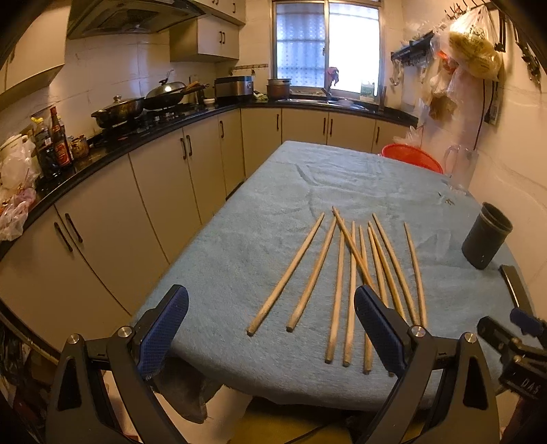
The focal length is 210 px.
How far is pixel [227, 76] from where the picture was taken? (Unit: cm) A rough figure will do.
Close to 182 cm.
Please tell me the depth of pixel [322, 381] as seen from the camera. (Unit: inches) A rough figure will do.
Around 6 in.
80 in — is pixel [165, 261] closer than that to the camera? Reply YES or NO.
YES
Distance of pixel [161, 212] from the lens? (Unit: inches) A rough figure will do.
39 in.
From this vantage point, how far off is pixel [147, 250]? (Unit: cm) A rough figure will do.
The camera is 92 cm from pixel [147, 250].
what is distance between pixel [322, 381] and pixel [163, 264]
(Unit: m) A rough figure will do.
I get 1.12 m.
